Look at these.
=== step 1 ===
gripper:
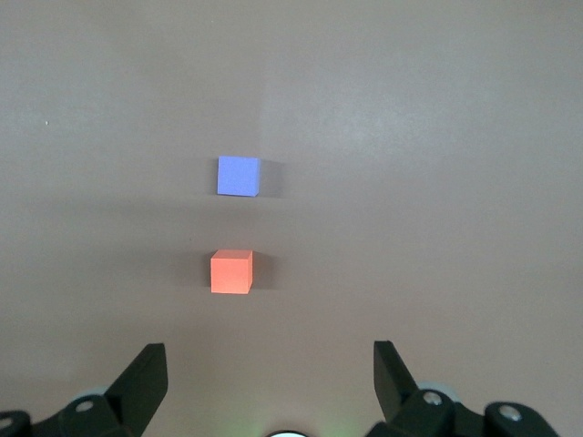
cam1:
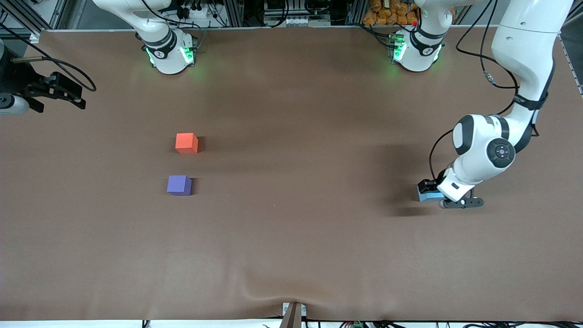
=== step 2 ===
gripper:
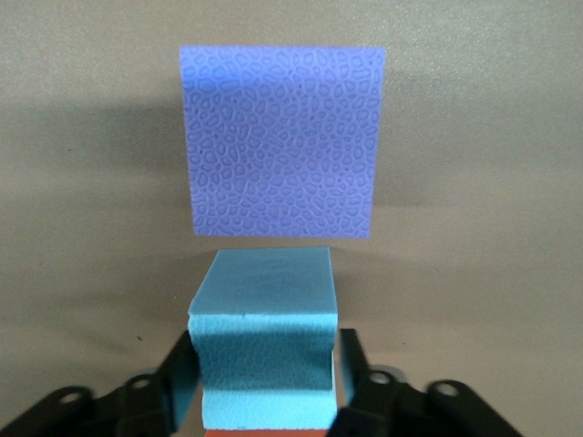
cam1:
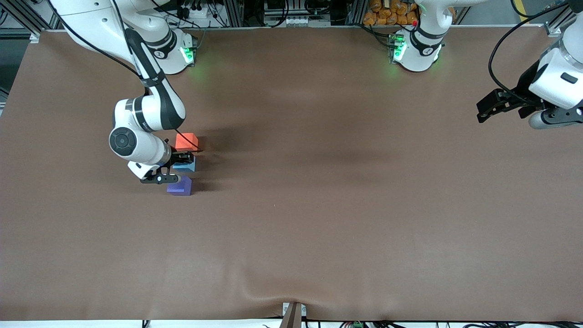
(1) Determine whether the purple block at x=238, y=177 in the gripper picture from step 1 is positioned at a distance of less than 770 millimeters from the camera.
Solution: yes
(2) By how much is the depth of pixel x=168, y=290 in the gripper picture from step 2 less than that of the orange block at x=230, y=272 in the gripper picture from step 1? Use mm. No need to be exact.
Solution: 384 millimeters
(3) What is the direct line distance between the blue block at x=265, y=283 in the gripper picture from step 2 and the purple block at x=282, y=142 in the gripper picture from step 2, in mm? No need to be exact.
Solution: 63 millimeters
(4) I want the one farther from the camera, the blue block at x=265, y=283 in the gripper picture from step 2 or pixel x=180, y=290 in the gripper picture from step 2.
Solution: pixel x=180, y=290 in the gripper picture from step 2
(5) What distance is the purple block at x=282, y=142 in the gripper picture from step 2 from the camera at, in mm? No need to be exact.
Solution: 155 millimeters
